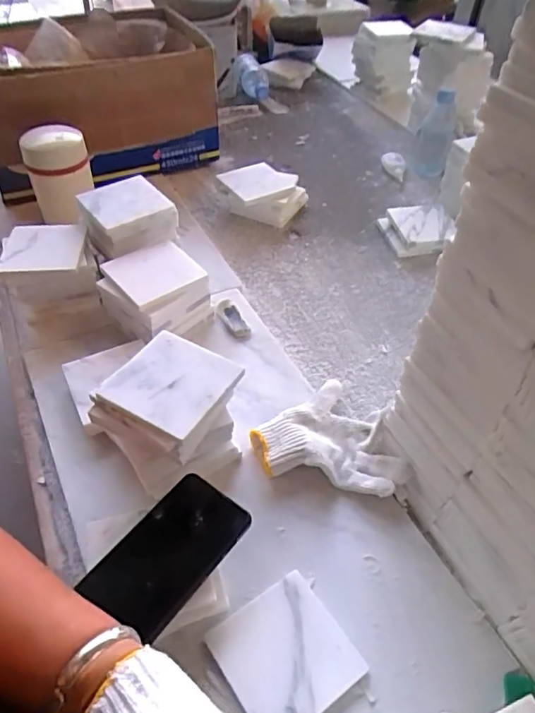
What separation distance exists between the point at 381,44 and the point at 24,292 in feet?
3.245

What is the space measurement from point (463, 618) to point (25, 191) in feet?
2.886

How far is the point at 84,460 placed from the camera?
586 mm

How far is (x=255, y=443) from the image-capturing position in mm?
590

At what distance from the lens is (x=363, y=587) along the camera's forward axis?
0.495 metres

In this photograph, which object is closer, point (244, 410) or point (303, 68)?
point (244, 410)

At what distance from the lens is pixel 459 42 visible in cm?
101.6

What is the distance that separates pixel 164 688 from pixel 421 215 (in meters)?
0.811

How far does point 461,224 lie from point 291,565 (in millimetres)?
335

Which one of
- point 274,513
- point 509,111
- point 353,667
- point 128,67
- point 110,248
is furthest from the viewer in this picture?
point 128,67

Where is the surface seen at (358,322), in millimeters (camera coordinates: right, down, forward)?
(130, -49, 759)

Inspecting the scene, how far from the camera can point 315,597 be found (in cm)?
48.3

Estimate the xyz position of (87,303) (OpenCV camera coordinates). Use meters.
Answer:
(-0.251, -0.073, 0.743)

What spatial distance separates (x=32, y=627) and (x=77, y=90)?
2.748 ft

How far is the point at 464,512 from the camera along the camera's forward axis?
491mm

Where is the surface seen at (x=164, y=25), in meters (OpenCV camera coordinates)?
(-0.193, -0.618, 0.993)

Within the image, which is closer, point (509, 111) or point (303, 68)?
point (509, 111)

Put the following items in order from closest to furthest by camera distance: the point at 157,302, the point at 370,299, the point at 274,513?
the point at 274,513 < the point at 157,302 < the point at 370,299

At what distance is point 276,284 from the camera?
0.812 metres

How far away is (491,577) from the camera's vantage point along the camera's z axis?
1.572 ft

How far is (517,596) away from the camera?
17.96 inches

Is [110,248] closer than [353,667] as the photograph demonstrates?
No

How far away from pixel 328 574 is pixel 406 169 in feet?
2.687
